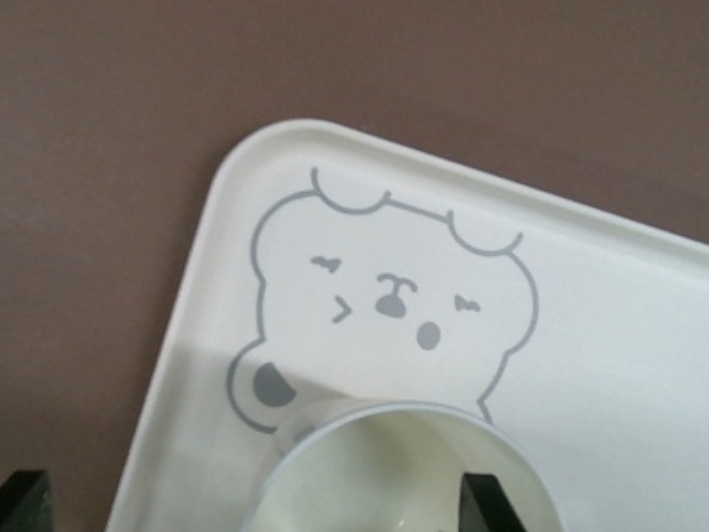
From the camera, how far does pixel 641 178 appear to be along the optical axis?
0.266 meters

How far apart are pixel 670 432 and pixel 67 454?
0.211 meters

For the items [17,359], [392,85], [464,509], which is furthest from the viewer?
[392,85]

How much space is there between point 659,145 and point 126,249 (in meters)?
0.199

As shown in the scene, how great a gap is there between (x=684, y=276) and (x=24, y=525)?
0.233m

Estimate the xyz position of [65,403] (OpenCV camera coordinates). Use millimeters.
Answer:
(-95, 45, 221)

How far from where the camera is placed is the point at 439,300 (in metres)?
0.245

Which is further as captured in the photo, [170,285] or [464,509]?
[170,285]

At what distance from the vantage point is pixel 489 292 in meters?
0.249

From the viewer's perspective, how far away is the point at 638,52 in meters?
0.269

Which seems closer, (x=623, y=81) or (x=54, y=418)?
(x=54, y=418)

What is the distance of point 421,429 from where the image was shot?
9.06 inches

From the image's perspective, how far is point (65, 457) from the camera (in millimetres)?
220

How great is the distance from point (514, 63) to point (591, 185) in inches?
2.09

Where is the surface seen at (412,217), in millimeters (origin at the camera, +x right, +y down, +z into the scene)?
(20, -17, 244)

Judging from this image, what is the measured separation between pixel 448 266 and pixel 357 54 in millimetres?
82

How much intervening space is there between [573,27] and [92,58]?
0.578 feet

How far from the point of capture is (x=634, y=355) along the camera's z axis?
0.259 metres

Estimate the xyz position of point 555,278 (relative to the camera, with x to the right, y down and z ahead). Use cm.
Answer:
(7.1, 0.4, 25.4)

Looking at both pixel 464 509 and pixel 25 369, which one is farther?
pixel 25 369

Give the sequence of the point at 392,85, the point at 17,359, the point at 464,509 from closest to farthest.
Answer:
the point at 464,509 → the point at 17,359 → the point at 392,85

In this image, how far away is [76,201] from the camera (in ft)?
0.740

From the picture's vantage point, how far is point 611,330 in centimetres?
25.8
